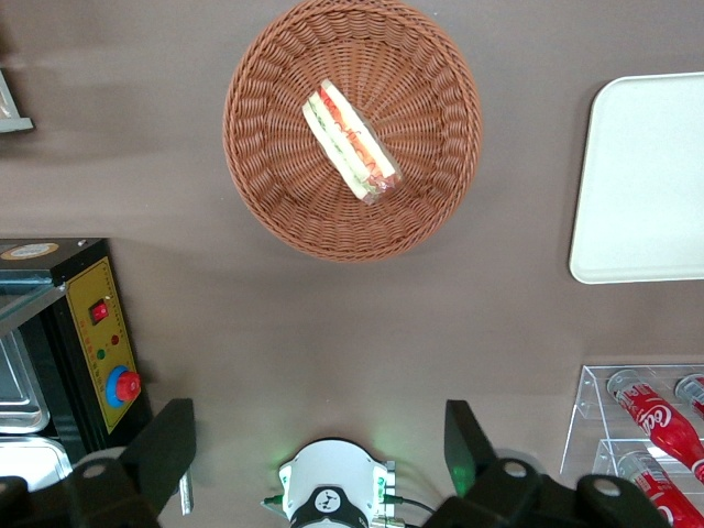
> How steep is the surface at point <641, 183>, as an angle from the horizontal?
0 deg
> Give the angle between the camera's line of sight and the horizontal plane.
68 deg
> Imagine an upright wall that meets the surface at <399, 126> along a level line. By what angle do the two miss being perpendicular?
5 deg
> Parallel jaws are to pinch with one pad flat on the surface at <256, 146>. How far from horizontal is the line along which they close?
33 deg
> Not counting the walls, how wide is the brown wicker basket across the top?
27 cm
